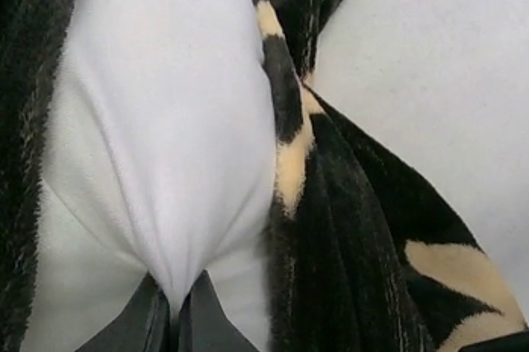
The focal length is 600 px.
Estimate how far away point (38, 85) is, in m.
0.145
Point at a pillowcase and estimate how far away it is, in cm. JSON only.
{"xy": [162, 67], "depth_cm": 15.4}
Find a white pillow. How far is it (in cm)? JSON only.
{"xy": [155, 97], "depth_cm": 15.1}
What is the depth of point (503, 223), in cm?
36.7
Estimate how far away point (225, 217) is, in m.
0.152
